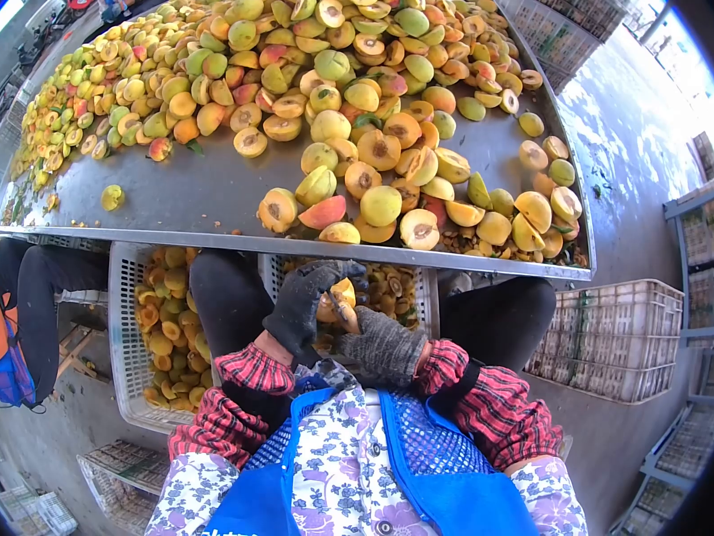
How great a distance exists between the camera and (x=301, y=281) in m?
0.308

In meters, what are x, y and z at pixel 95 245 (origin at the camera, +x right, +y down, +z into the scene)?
(-0.953, -0.077, 0.660)

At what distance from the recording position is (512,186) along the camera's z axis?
47.1 cm

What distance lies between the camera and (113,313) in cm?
50.5

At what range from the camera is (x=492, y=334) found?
1.547 ft

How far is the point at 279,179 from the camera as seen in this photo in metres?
0.446

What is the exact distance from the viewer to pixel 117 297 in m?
0.530

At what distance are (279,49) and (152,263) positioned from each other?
27.53 inches

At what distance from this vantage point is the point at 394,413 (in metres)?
0.258

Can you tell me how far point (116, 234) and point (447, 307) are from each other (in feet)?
2.602

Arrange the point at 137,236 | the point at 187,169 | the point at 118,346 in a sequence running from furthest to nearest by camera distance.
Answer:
the point at 118,346
the point at 187,169
the point at 137,236

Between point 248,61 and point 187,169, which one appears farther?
point 187,169

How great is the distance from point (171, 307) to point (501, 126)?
35.85 inches

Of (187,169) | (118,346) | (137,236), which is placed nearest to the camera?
(137,236)

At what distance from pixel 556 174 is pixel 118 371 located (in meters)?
1.142

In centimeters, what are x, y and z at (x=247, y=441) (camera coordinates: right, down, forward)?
(-13.1, 21.7, 27.3)

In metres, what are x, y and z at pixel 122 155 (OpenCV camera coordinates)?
(-0.571, -0.277, 0.446)

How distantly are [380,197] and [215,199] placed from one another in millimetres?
289

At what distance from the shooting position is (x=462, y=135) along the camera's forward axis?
0.479 meters

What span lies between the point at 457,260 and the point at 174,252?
2.111 ft

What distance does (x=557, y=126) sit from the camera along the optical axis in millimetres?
463

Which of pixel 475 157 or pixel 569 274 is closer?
pixel 569 274
